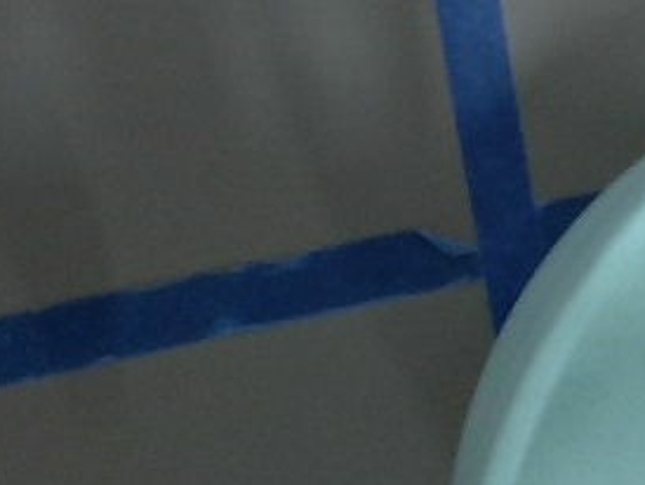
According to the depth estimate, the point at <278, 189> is six inches from the camera.
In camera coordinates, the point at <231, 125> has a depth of six inches.
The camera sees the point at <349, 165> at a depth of six inches.
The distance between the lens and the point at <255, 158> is six inches.
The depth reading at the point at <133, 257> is six inches.
